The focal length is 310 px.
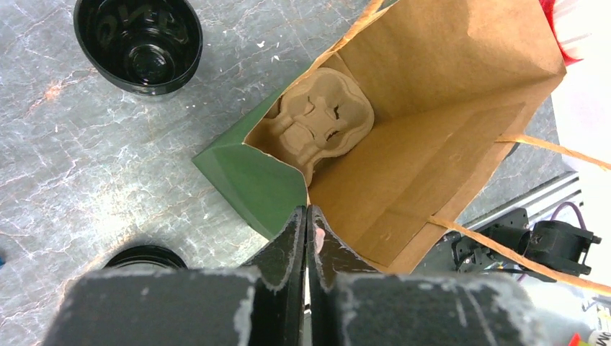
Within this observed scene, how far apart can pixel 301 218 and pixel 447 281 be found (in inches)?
3.60

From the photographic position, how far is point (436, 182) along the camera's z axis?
0.202 metres

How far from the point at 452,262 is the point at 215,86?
0.471m

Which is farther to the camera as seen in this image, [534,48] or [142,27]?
[142,27]

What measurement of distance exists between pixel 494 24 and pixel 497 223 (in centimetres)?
45.4

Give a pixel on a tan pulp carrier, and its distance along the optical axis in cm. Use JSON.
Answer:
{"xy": [317, 126], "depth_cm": 38.5}

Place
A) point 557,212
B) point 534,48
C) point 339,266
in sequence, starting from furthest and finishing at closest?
point 557,212 → point 534,48 → point 339,266

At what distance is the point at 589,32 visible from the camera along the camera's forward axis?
39.8 centimetres

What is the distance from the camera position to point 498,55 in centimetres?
23.4

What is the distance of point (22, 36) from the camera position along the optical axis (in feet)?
0.995

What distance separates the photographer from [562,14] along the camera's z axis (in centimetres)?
38.7

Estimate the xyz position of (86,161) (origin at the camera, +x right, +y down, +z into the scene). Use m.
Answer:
(-0.235, -0.013, 0.324)

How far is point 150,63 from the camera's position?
325mm

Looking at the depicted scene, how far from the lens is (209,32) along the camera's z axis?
14.70 inches

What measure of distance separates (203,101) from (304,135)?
0.127m

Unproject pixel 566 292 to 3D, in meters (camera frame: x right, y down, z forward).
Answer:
(0.560, 0.259, 0.674)

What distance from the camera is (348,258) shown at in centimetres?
8.5
